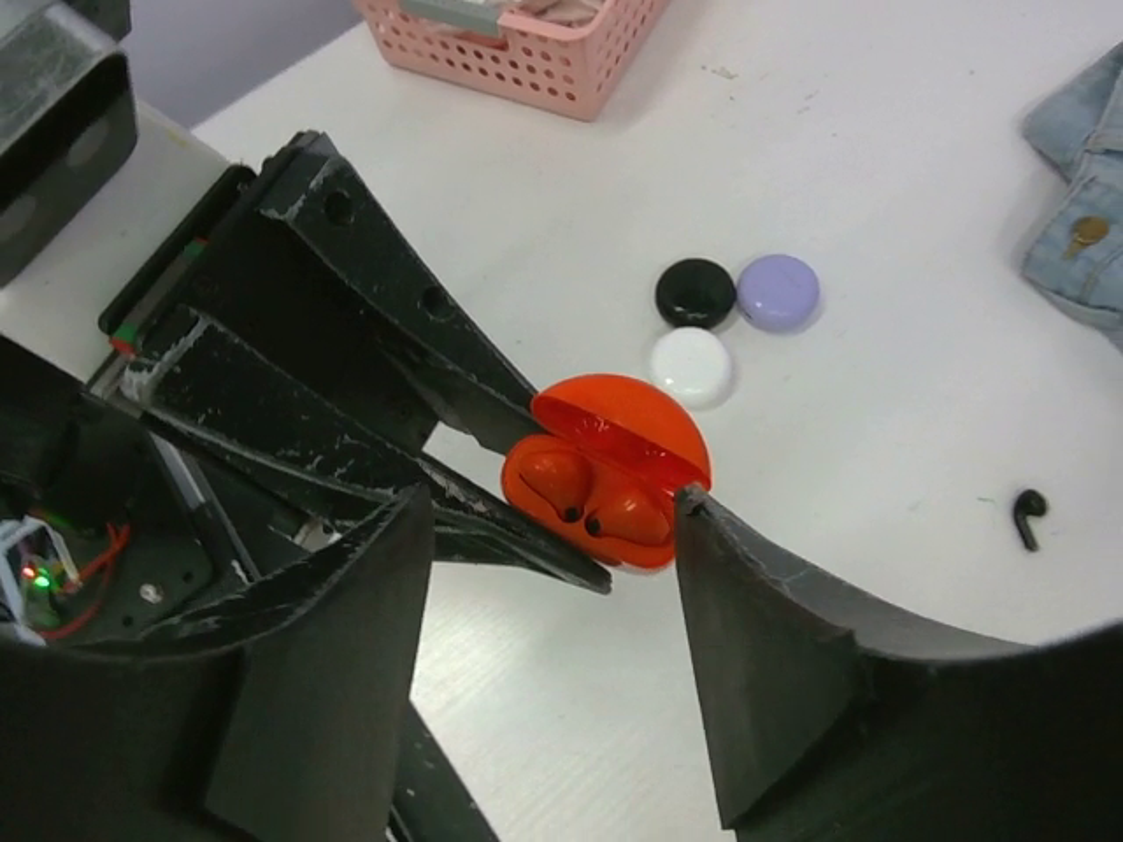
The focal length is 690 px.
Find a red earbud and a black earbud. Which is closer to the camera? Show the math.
Red earbud: pixel (558, 474), depth ~ 16.6 cm
Black earbud: pixel (1030, 504), depth ~ 35.2 cm
Depths: 16.6 < 35.2
Answer: red earbud
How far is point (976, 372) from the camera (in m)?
0.393
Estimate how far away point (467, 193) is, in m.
0.492
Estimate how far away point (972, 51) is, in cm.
48.6
